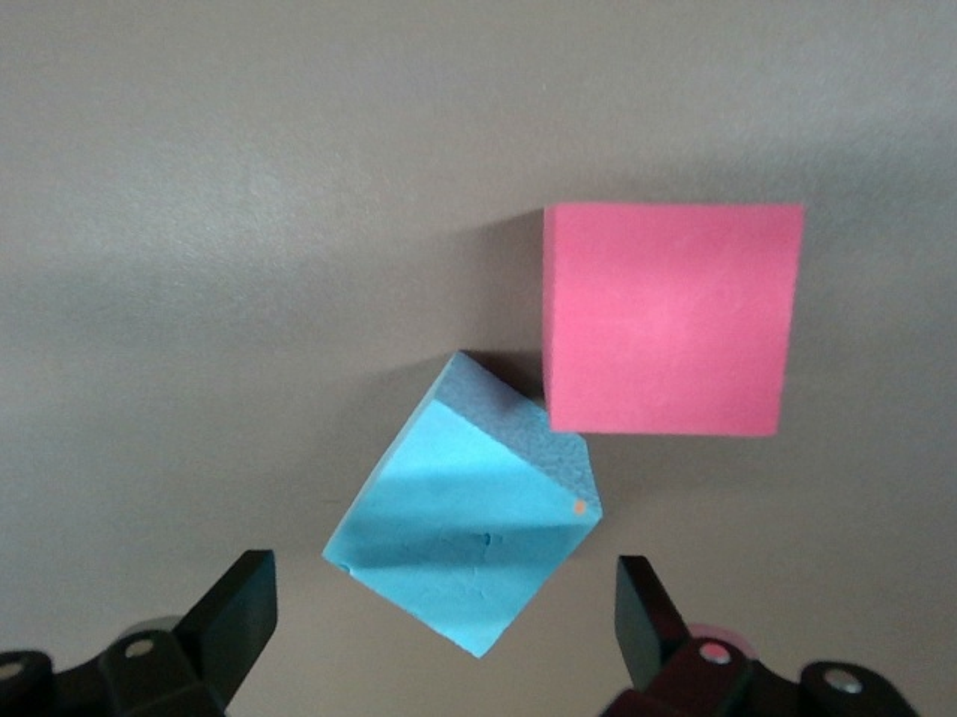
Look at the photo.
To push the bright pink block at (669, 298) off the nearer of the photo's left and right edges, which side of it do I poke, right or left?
left
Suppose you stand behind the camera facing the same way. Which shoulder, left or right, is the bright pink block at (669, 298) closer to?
right
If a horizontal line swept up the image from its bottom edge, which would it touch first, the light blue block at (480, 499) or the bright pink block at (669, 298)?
the light blue block
